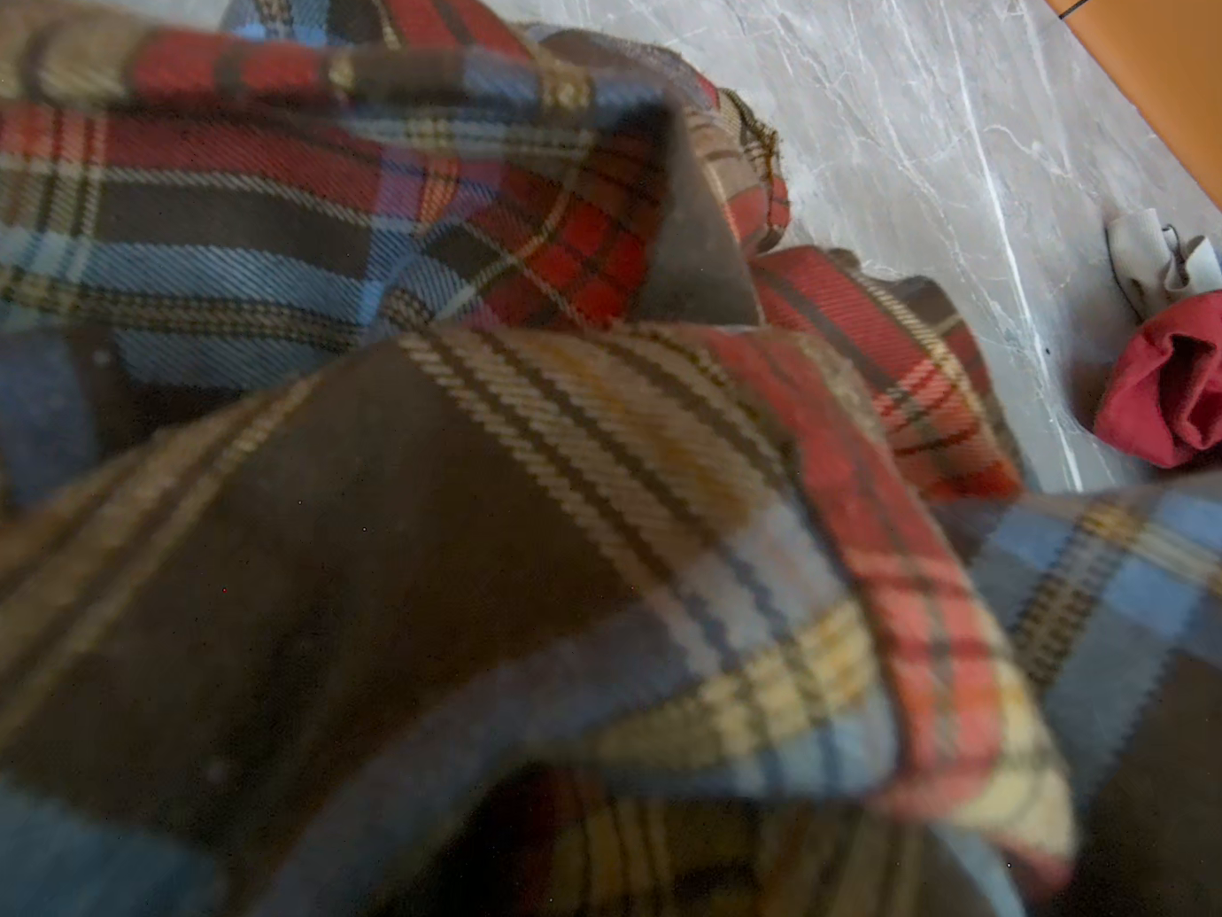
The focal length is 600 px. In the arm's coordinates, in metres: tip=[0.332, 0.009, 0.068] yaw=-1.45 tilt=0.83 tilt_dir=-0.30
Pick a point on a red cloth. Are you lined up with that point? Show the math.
Red cloth: pixel (1187, 368)
Going straight down, the gripper lands at: (491, 670)
Error right in the image ~ 0.264 m
Error up in the image ~ 0.089 m
Image right, in the arm's axes = (cos(yaw), sin(yaw)) = (cos(-1.45), sin(-1.45)) = (0.121, -0.993)
Image up, in the arm's axes = (-sin(yaw), cos(yaw)) = (0.993, 0.121)
Move = error right * image right + error up * image up = 0.264 * (0.121, -0.993) + 0.089 * (0.993, 0.121) = (0.120, -0.251) m
Target = tip + move = (0.332, 0.009) + (0.120, -0.251) = (0.452, -0.242) m
Length of the move = sqrt(0.120**2 + (-0.251)**2) = 0.278 m
Lined up (within 0.02 m)? 0.278 >= 0.02, so no
